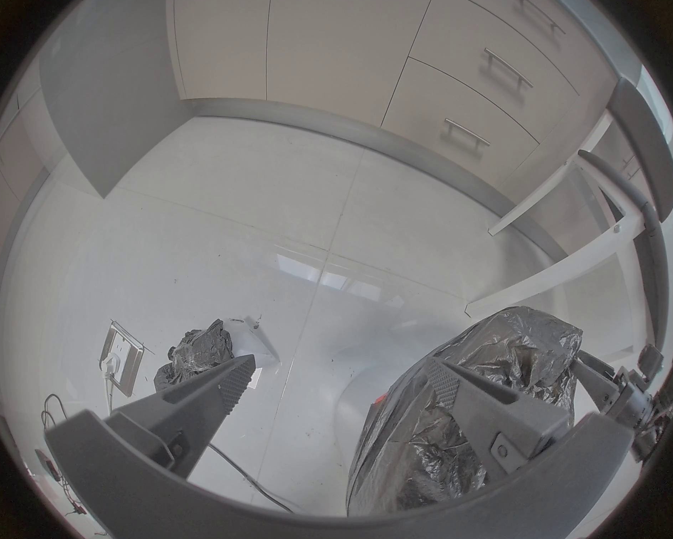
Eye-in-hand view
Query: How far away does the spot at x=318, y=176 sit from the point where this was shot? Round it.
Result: About 47 centimeters from the camera.
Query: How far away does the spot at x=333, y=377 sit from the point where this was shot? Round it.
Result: About 29 centimeters from the camera.
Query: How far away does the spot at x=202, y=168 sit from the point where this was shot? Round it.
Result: About 42 centimeters from the camera.
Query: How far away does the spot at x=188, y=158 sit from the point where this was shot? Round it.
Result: About 42 centimeters from the camera.
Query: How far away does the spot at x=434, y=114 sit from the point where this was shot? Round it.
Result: About 37 centimeters from the camera.
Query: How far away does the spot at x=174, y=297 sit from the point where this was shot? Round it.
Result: About 28 centimeters from the camera.
